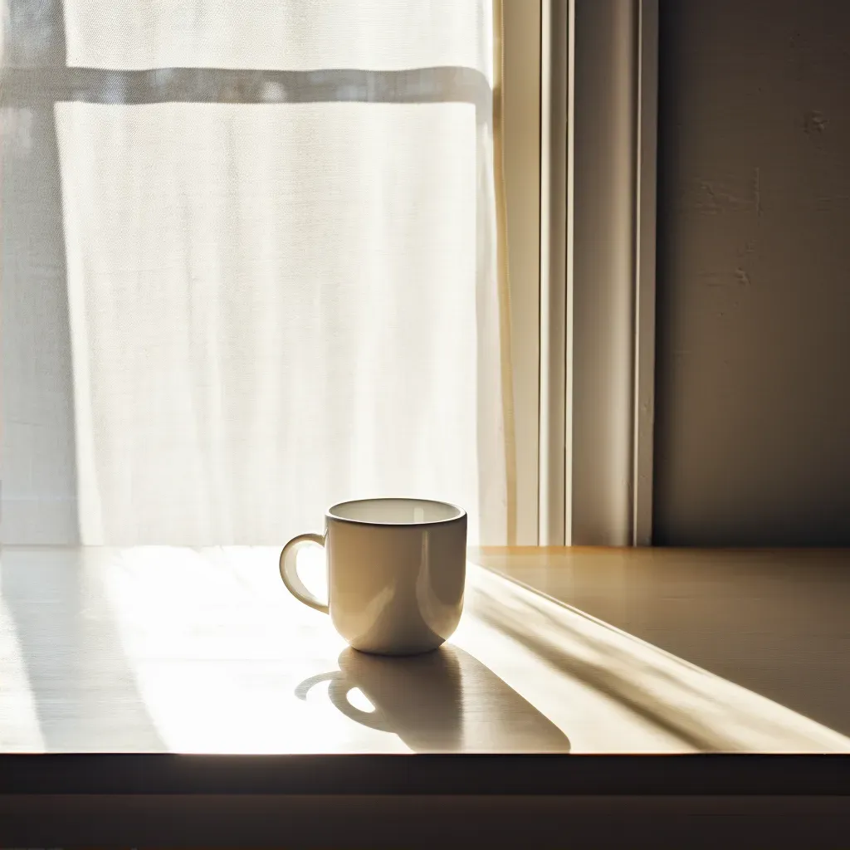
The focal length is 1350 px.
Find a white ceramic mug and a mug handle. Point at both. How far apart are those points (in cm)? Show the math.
White ceramic mug: pixel (389, 572), depth ~ 80.1 cm
Mug handle: pixel (293, 571), depth ~ 86.0 cm
Difference in the image plane ~ 6.3 cm
Depth difference = 86.0 - 80.1 = 5.9 cm
Straight-line distance = sqrt(difference in the image plane**2 + depth difference**2) = sqrt(6.3**2 + 5.9**2) = 8.6 cm
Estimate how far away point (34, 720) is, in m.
0.743
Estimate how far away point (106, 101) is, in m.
1.146
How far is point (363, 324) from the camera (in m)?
1.166
